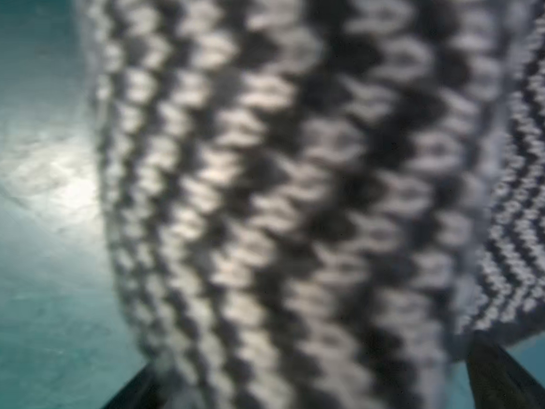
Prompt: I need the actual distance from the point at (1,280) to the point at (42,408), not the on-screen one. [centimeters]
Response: roughly 4.8 centimeters

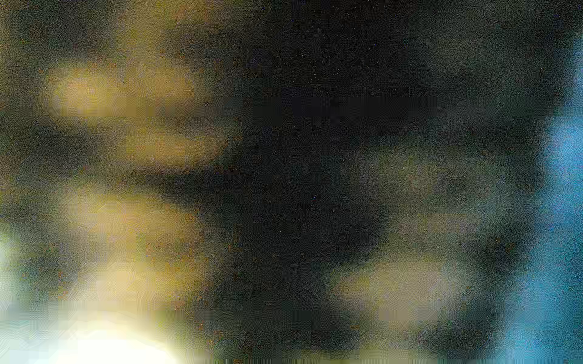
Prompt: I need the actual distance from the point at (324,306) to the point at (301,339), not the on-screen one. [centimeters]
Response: roughly 0.5 centimeters

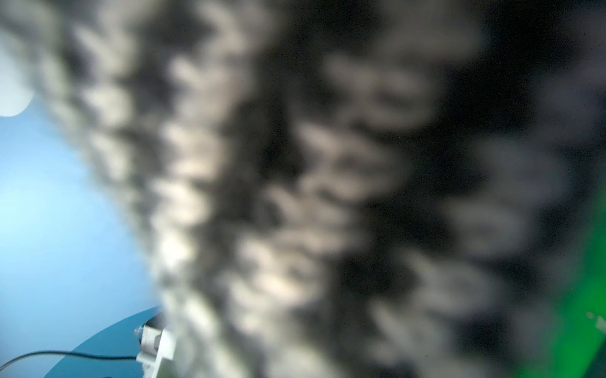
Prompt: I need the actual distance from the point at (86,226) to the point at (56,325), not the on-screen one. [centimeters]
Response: roughly 22.4 centimeters

